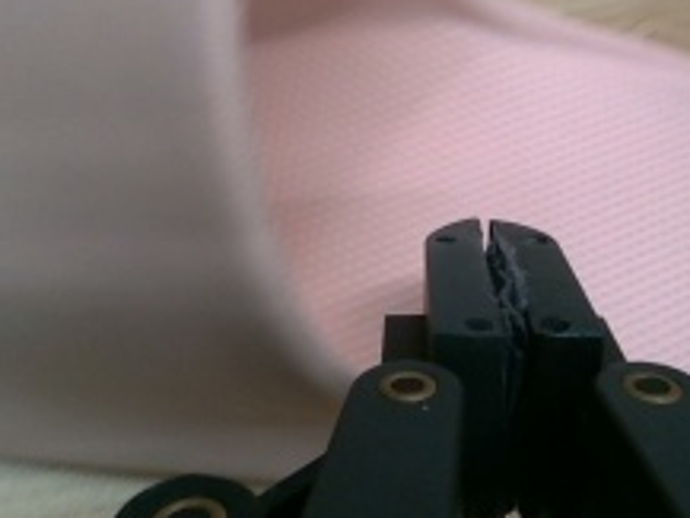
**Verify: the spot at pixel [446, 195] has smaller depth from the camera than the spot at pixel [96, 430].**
no

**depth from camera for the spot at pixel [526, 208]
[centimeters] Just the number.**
13.5

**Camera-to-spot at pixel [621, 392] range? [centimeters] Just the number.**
6.9

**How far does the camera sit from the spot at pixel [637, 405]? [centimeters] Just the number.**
6.7

